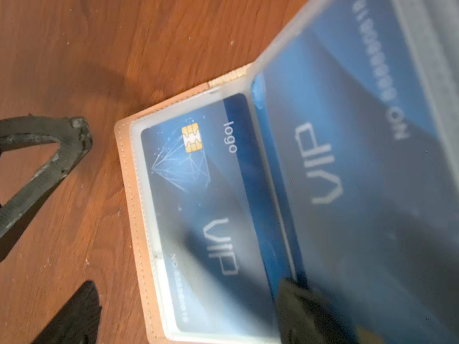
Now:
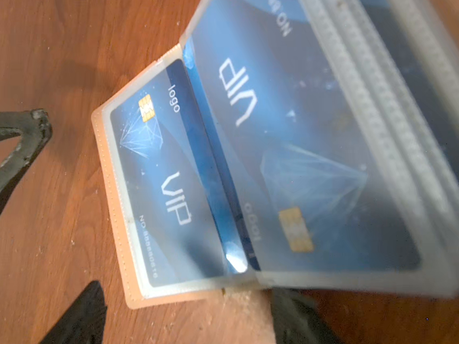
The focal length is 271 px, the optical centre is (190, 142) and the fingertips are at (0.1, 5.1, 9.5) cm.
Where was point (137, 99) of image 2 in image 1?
[180, 125]
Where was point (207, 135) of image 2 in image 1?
[271, 193]
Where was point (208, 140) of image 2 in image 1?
[272, 198]
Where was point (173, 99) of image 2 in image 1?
[229, 137]
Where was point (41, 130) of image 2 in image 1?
[81, 141]
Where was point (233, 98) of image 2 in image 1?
[311, 171]
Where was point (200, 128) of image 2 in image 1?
[262, 180]
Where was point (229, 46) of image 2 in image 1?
[312, 107]
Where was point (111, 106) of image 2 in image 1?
[143, 123]
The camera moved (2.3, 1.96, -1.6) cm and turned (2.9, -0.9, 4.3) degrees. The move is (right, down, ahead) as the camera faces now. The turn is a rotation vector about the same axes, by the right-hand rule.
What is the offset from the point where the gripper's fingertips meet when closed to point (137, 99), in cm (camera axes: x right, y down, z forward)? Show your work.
Same point in image 1: (180, 125)
Lens distortion: small
Corrected for the turn = (180, 125) rotated by (-2.9, 0.9, -4.3) degrees = (184, 139)
Disparity in x = 184 - 137 = 47 px
Pixels from centre = 184 - 190 = -6 px
Depth = (focal length × move right - pixels from centre × move ahead) / disparity = (271 × 2.3 - (-6) × (-1.6)) / 47 = (623.3 - 9.6) / 47 = 613.7 / 47 = 13.1 cm
Right of the camera ≈ -2.5 cm
Down from the camera ≈ -1.9 cm
Offset = (right, down, depth) - fingertips = (-2.5, -1.9, 13.1) - (0.1, 5.1, 9.5) = (-2.6, -7.0, 3.6) cm
Between the fingers? no
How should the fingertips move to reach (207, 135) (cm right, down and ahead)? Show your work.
Same point in image 1: (271, 193)
Lens distortion: small
Corrected for the turn = (271, 193) rotated by (-2.9, 0.9, -4.3) degrees = (281, 201)
Disparity in x = 281 - 207 = 74 px
Pixels from centre = 281 - 190 = 91 px
Depth = (focal length × move right - pixels from centre × move ahead) / disparity = (271 × 2.3 - 91 × (-1.6)) / 74 = (623.3 - (-145.6)) / 74 = 768.9 / 74 = 10.4 cm
Right of the camera = (x - centre x) × depth / focal length = (207 - 190) × 10.4 / 271 = 0.7 cm
Down from the camera = (y - centre y) × depth / focal length = (135 - 142) × 10.4 / 271 = -0.3 cm
Offset = (right, down, depth) - fingertips = (0.7, -0.3, 10.4) - (0.1, 5.1, 9.5) = (0.6, -5.4, 0.9) cm
Between the fingers? no
